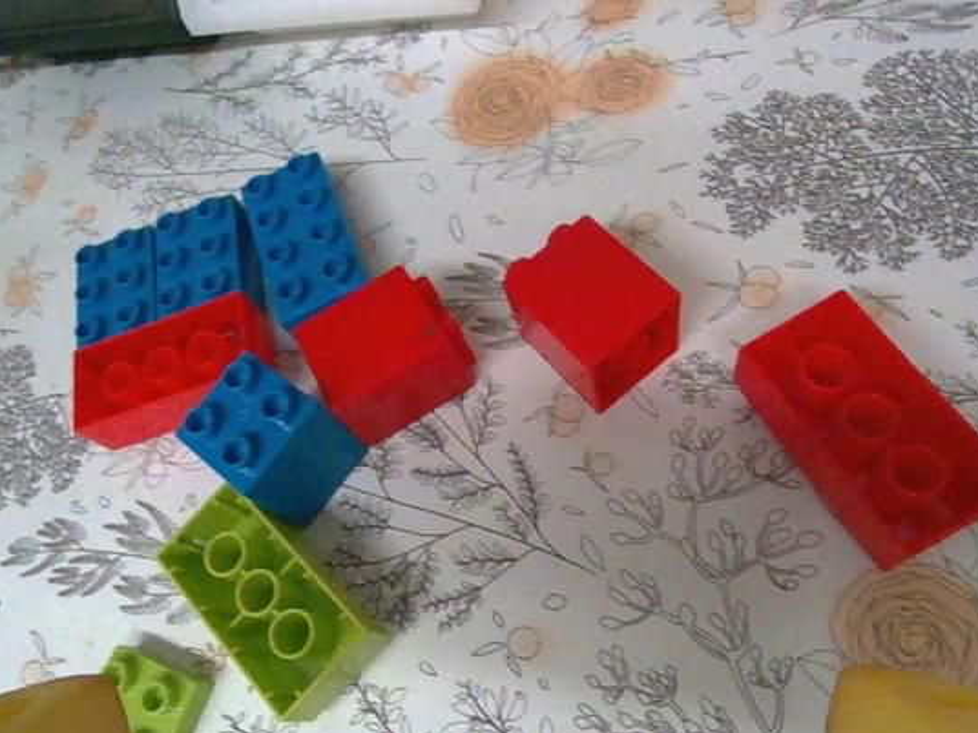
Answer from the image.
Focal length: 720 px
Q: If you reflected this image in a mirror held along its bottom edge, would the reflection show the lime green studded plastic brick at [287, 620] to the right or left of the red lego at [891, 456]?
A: left
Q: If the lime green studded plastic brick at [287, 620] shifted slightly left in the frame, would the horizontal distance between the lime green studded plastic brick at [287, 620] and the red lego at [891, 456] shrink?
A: no
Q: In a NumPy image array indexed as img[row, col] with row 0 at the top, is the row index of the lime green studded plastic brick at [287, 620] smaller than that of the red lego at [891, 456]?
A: no
